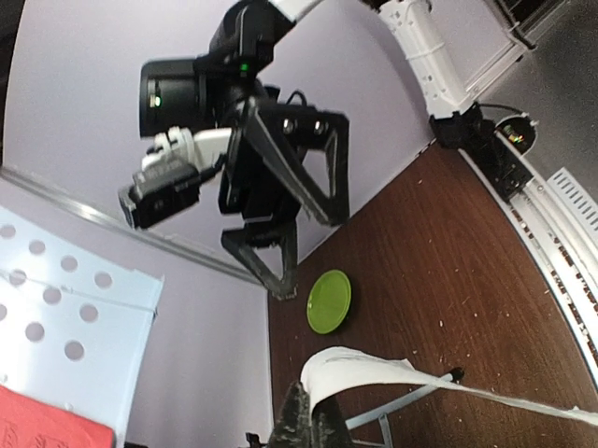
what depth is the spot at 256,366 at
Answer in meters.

0.84 m

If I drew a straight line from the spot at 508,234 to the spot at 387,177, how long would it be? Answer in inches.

16 in

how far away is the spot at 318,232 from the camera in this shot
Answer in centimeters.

92 cm

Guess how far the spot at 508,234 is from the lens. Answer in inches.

17 in

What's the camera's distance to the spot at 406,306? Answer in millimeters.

556 mm

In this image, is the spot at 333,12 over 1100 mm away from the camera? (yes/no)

No

